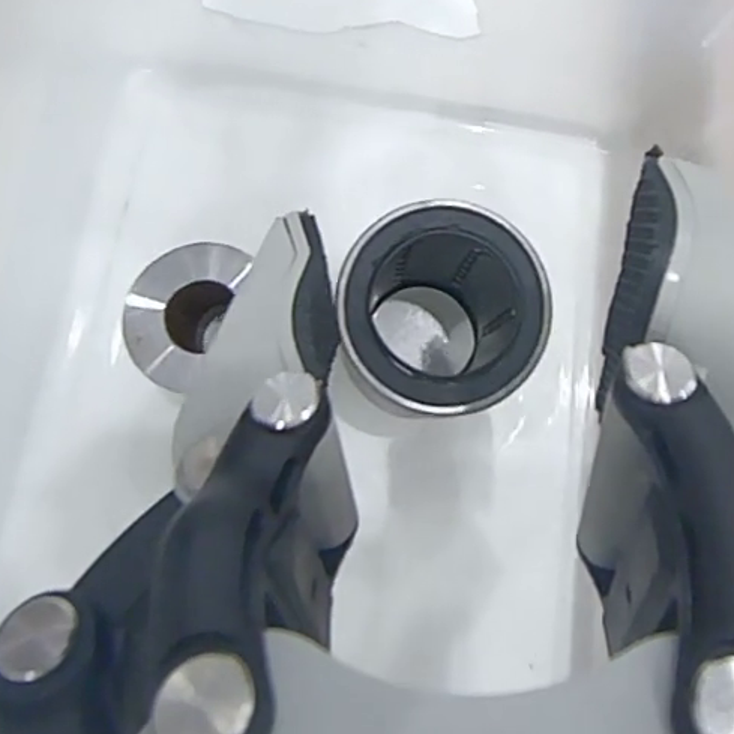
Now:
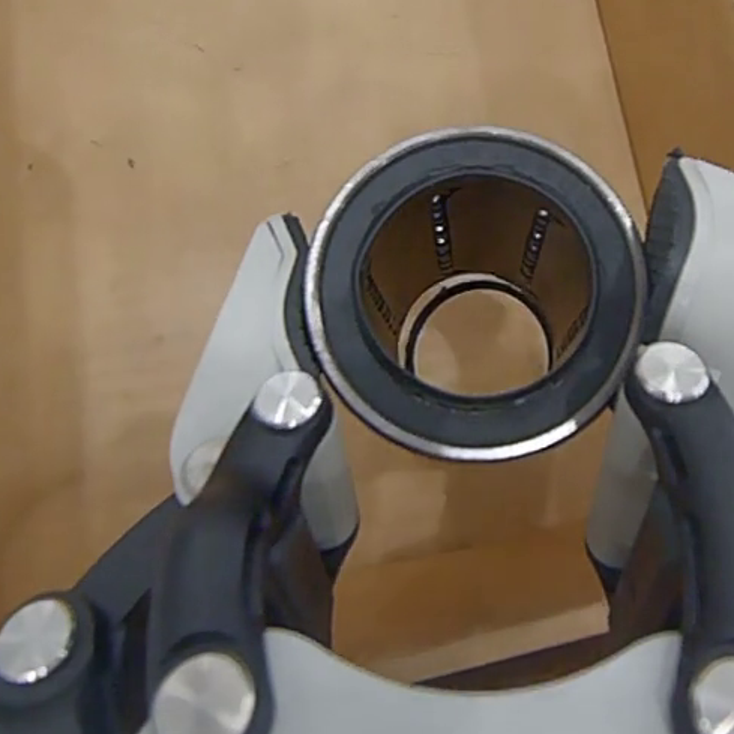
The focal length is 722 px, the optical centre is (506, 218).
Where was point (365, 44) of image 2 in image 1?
out of view
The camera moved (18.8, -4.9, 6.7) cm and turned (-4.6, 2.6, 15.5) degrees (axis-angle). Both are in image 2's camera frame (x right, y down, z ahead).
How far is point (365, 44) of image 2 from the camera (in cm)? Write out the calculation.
In image 1: out of view, so can't triangulate
Depth ≈ 22.9 cm
